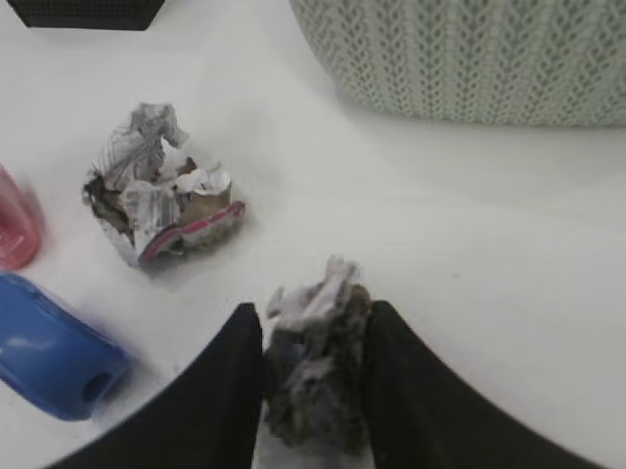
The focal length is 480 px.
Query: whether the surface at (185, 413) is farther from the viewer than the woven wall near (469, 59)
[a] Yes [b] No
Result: b
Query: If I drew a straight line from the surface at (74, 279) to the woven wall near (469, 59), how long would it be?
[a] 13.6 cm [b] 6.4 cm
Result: a
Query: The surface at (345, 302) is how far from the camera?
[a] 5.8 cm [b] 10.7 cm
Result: b
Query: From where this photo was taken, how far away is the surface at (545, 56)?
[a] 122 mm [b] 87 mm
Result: a
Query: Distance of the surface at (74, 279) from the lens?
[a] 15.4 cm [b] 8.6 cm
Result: a
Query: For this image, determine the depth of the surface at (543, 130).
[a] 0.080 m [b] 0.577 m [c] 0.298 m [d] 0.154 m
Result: d
